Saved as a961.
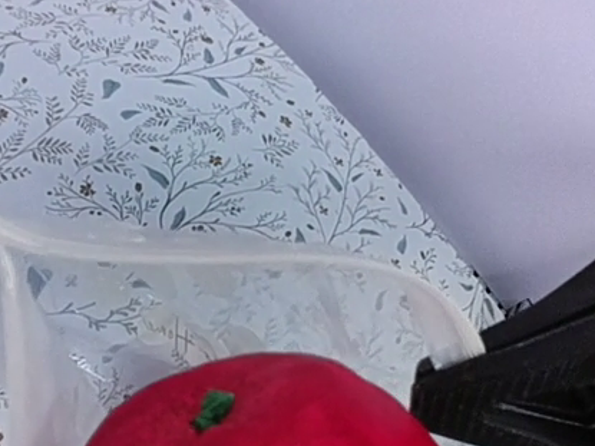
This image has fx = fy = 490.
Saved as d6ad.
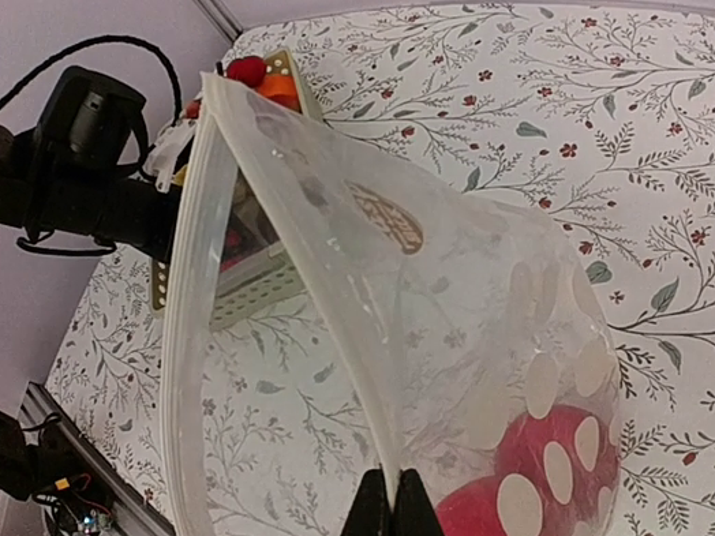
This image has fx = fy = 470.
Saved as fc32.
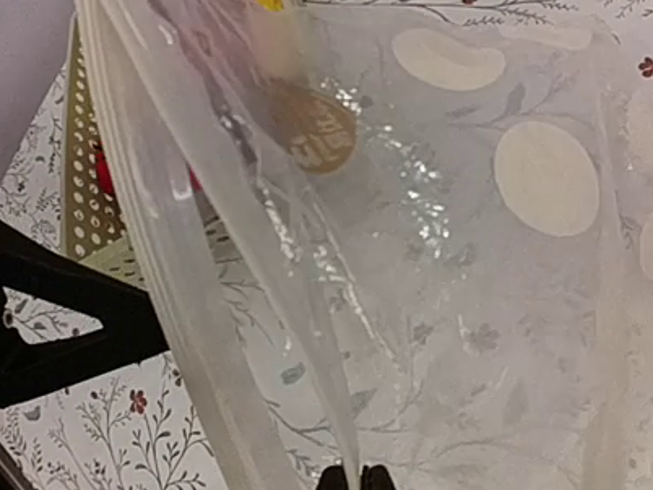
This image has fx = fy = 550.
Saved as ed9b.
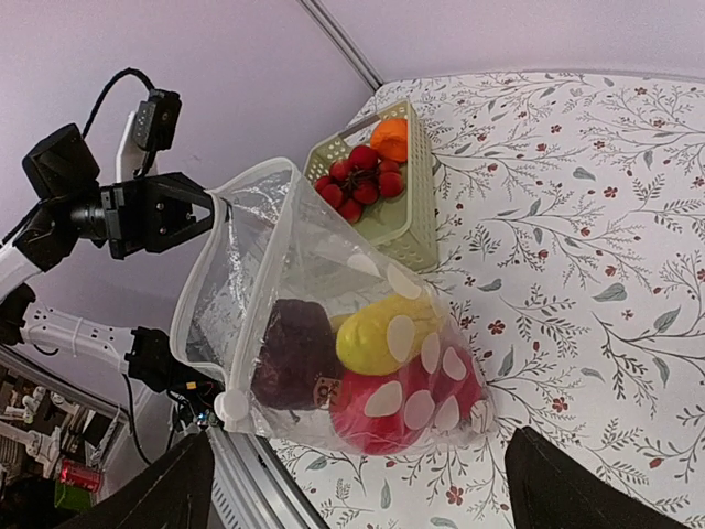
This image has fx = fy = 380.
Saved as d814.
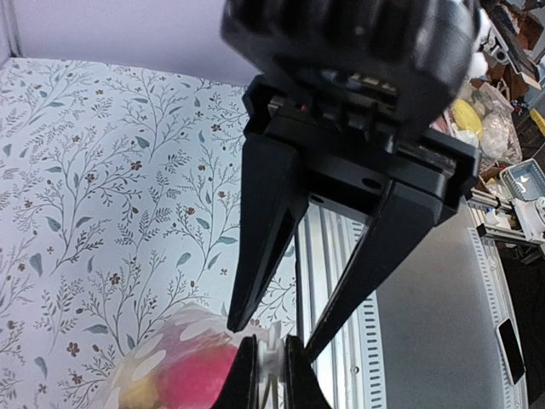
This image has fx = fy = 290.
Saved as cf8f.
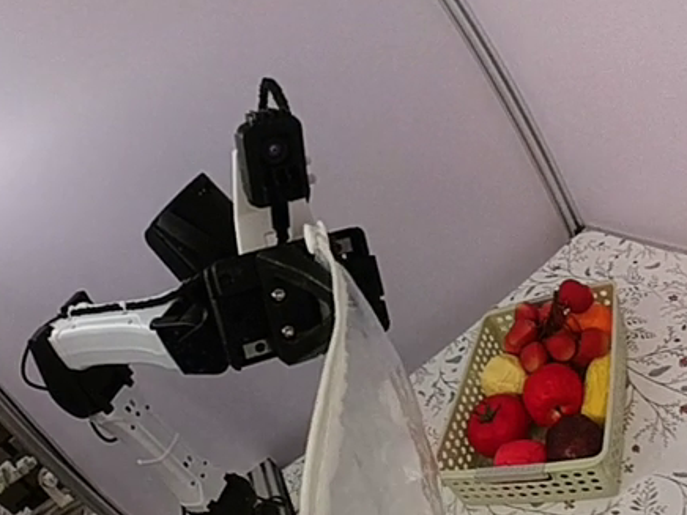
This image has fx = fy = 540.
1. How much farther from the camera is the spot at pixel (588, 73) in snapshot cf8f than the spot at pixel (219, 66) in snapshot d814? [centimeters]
10.0 cm
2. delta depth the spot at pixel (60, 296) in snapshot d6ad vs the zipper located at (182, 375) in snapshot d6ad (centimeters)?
54.1 cm
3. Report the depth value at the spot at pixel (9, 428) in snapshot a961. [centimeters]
26.1 cm
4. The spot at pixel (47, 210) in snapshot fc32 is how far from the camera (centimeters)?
51.3 cm
